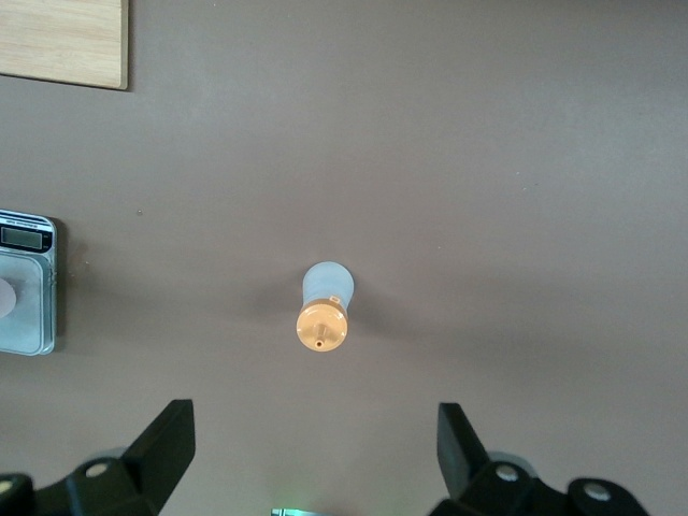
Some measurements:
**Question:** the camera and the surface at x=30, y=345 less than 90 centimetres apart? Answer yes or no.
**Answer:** yes

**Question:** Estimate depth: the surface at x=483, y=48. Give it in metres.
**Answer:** 0.511 metres

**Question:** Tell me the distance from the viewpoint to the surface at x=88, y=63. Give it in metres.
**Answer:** 0.516 metres

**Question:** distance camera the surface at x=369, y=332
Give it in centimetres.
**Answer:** 59.9 centimetres

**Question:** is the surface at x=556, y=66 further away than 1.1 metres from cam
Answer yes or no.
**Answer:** no

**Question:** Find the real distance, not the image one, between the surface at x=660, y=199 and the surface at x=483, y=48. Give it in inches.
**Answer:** 12.1 inches

